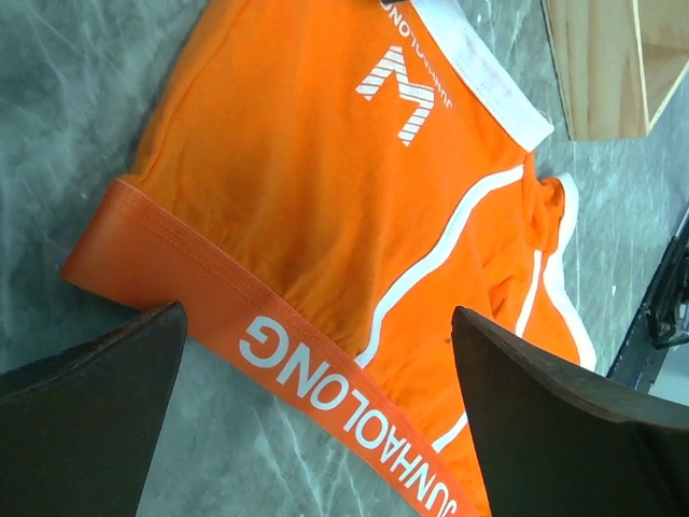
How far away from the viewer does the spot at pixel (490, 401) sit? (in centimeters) 11.3 cm
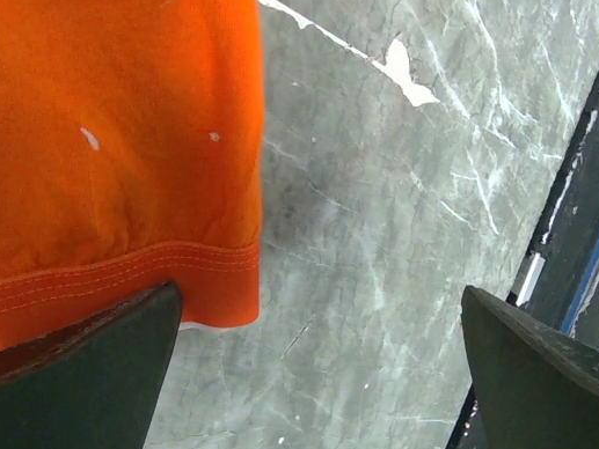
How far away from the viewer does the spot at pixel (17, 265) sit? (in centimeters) 12.5 cm
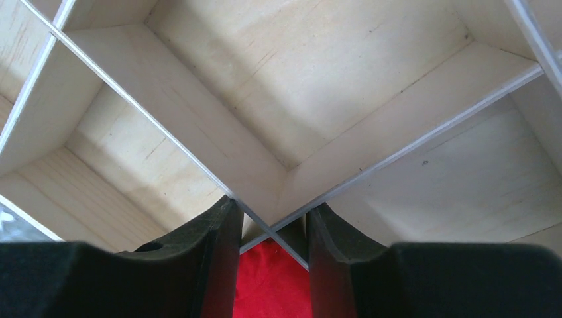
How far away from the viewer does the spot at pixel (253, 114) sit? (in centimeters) 14.8 cm
